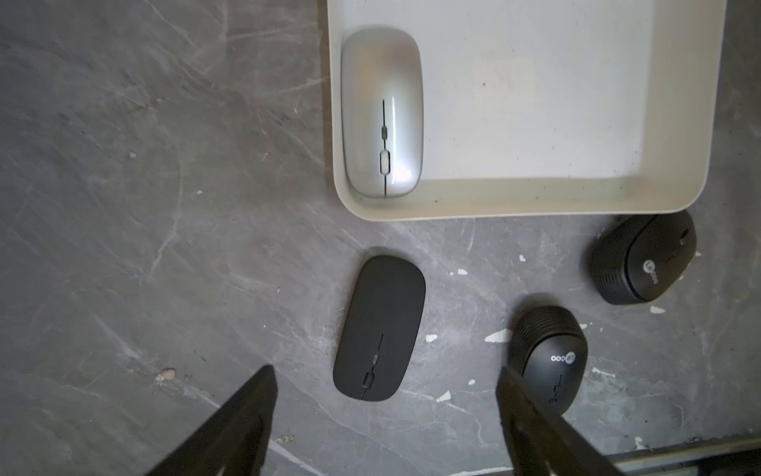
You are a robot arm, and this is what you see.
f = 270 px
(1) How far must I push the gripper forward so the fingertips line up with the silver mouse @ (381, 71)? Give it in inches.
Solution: 5.9 in
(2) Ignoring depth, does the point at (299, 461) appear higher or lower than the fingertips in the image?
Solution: Lower
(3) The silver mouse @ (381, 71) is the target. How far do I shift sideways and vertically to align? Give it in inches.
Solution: 0.0 in to the right and 3.8 in up
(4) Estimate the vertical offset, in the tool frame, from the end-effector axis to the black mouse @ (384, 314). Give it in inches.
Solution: 2.5 in down
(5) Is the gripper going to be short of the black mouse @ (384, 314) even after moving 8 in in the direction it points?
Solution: No
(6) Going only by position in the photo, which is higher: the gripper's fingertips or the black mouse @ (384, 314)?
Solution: The black mouse @ (384, 314)
